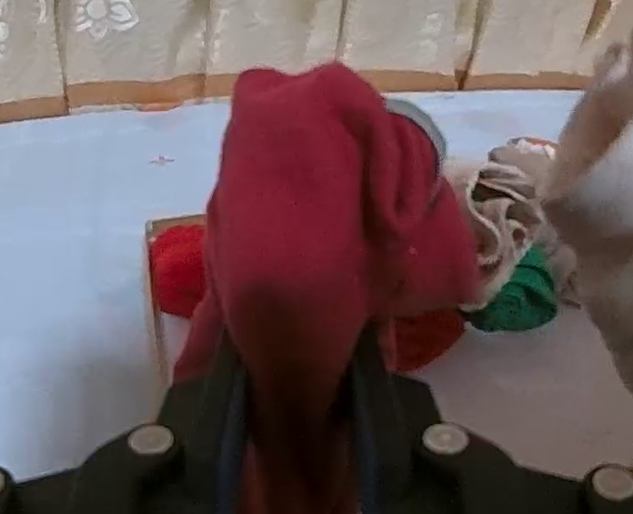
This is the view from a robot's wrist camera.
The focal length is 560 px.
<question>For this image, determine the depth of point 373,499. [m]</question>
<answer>around 0.08 metres</answer>
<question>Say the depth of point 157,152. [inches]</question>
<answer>around 20 inches</answer>
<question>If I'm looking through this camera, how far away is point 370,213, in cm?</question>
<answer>around 11 centimetres</answer>
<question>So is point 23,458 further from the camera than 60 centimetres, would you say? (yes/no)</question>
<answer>no</answer>
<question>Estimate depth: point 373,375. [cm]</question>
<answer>around 10 centimetres</answer>
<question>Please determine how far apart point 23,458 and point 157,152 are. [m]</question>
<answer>around 0.35 metres</answer>
